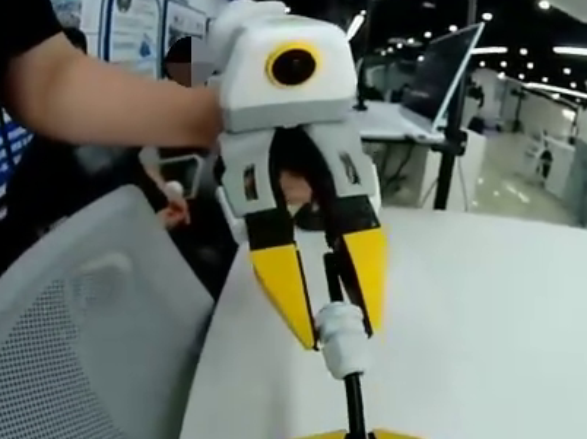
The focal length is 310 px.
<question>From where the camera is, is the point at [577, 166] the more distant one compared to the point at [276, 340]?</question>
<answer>Yes.</answer>
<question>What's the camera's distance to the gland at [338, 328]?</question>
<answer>Around 11.9 cm.</answer>
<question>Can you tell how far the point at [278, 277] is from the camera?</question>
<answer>Around 13.5 cm.</answer>
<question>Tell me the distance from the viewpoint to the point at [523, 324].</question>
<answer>Around 27.6 cm.</answer>
